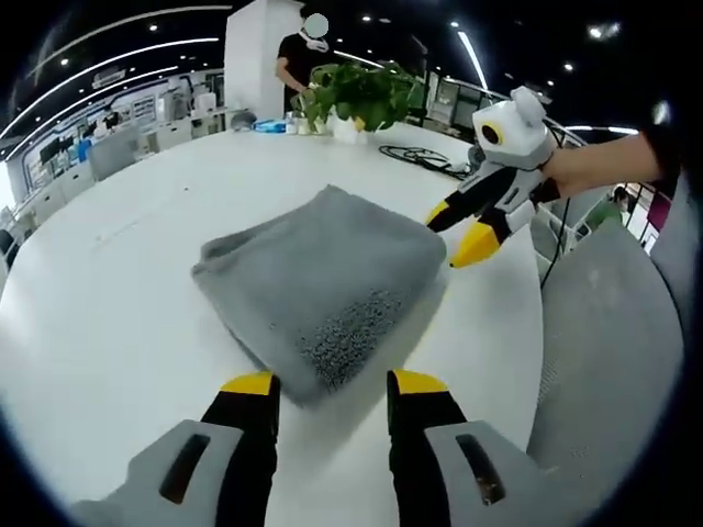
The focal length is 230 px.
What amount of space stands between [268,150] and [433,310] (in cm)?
55.9

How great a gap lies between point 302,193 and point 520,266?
359mm

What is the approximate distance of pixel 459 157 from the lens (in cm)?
78.2

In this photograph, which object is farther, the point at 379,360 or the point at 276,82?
the point at 276,82

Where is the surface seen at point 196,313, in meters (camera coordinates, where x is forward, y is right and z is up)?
(0.172, -0.129, -0.040)

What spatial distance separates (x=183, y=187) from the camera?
361mm

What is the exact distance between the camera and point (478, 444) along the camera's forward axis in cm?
4.8

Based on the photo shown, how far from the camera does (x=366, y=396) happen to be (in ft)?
0.464

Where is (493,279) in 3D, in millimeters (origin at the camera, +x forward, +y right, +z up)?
(248, 188, -14)

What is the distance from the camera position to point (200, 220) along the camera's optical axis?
27.7 cm

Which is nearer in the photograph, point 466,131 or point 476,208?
point 476,208

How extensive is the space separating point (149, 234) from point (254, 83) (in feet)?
10.051

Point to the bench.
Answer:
(132,275)

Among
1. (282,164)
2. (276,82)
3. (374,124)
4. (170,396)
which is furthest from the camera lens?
(276,82)

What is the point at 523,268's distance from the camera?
0.277m

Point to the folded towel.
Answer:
(325, 280)

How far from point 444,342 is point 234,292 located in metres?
0.169

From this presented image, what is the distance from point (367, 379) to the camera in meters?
0.151

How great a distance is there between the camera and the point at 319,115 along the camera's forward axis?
0.586 m
